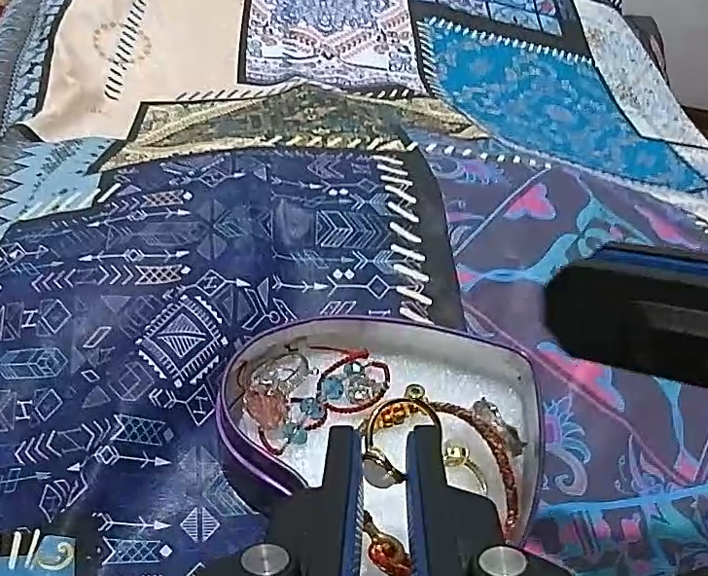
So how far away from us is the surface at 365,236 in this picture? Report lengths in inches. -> ~9.6 inches
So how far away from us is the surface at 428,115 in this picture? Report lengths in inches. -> ~15.6 inches
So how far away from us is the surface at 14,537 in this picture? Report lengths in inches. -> ~6.3 inches
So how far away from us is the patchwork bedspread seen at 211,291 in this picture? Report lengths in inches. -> ~8.3 inches
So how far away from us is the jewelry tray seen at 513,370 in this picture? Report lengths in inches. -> ~7.3 inches
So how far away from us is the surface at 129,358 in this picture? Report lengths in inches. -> ~7.5 inches
